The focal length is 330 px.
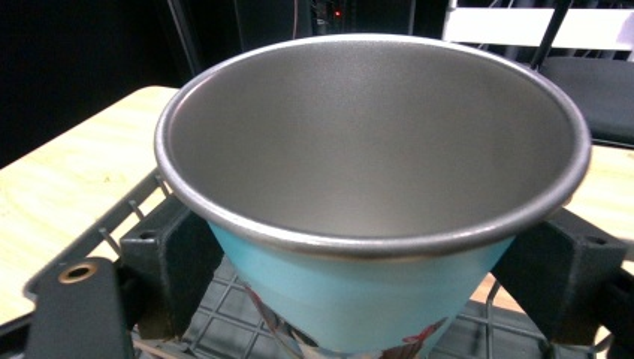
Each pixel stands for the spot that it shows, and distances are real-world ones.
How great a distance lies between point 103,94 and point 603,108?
1.418m

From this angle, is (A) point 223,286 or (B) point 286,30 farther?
(B) point 286,30

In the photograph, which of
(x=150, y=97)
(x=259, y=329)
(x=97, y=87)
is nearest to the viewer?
(x=259, y=329)

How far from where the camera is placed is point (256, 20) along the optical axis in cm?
116.9

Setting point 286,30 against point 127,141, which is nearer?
point 127,141

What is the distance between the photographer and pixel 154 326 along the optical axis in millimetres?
72

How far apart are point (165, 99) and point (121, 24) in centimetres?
88.5

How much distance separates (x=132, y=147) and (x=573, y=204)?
467 millimetres

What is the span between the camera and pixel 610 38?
130.8 cm

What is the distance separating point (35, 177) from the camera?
362 millimetres

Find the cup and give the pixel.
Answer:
[374, 172]

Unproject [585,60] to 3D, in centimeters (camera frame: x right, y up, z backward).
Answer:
(69.8, 31.0, -83.3)

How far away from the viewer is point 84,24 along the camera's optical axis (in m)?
1.021

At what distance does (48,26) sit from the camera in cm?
93.9

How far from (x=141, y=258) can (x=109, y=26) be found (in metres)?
1.339

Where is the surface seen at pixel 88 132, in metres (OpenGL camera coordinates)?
(-0.306, 0.065, -0.435)

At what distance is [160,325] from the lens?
2.84 inches

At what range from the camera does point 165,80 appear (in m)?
1.358
